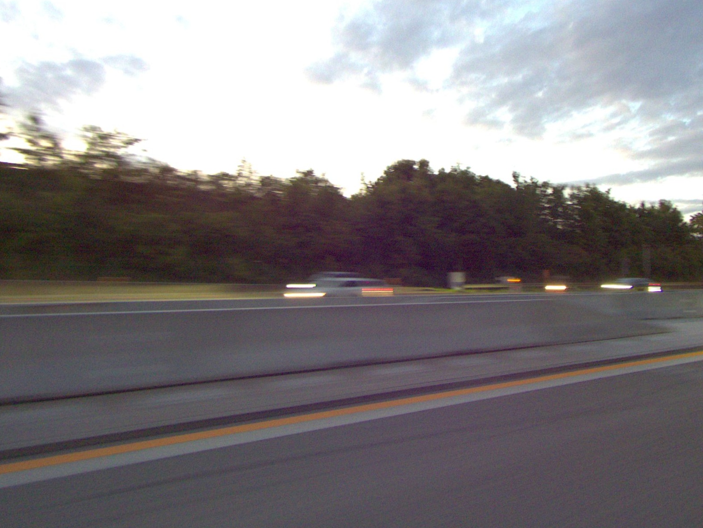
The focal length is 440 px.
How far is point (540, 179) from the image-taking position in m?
58.2

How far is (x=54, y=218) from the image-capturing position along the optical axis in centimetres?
3079

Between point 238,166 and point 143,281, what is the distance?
1943 cm

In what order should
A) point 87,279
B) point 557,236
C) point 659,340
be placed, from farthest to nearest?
point 557,236
point 87,279
point 659,340

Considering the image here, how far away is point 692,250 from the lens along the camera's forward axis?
207 feet

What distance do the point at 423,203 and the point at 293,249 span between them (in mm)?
14443

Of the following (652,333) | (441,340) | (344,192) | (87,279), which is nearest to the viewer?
(441,340)

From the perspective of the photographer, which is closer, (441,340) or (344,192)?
(441,340)

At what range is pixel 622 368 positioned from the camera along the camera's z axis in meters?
6.39

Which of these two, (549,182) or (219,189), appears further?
(549,182)

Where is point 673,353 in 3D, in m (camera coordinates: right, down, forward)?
(5.91, 1.58, 7.63)

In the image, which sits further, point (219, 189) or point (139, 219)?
point (219, 189)

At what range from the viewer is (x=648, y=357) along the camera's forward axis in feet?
23.8

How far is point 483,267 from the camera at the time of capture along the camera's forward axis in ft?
153

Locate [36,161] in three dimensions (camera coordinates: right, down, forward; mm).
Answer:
(-23058, -7178, 33968)

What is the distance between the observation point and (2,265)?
28.4 metres

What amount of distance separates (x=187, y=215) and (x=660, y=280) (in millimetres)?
60929

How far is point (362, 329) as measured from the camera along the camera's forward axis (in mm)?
6460

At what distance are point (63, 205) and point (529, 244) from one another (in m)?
44.1

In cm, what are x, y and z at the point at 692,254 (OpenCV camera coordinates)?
(5219, -145, 6355)

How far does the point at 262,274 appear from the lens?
35158 millimetres

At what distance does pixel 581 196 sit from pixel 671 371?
55379mm

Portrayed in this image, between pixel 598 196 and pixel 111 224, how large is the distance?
6078cm
